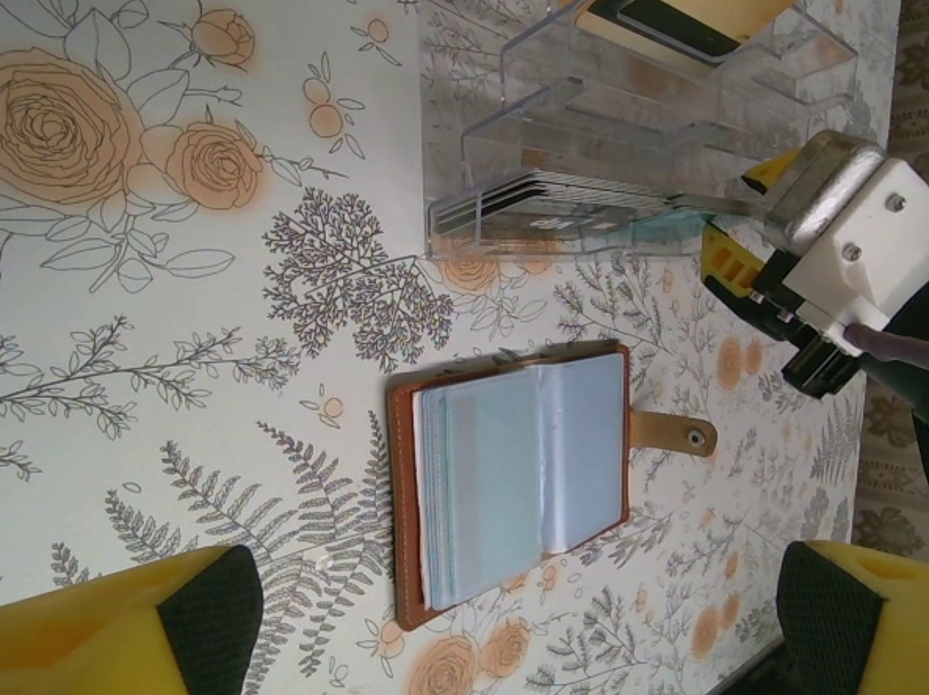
Need to know: does aligning with the card holder at (x=683, y=434) require a leftward move of the jaws? True or false?
false
How far does the TCP still need to travel forward to reach the level of the card holder at (x=683, y=434)? Report lengths in millimetres.
~219mm
